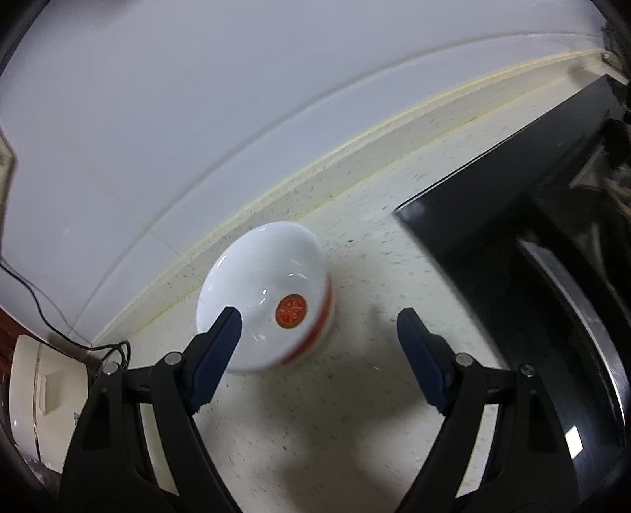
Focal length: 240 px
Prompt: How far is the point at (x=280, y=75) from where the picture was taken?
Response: 165 millimetres

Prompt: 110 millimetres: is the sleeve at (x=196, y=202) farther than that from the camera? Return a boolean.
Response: I can't find the sleeve in this picture.

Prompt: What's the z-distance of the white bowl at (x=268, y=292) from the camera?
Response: 190 millimetres

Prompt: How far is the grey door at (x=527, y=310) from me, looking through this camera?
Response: I can't spot any grey door.

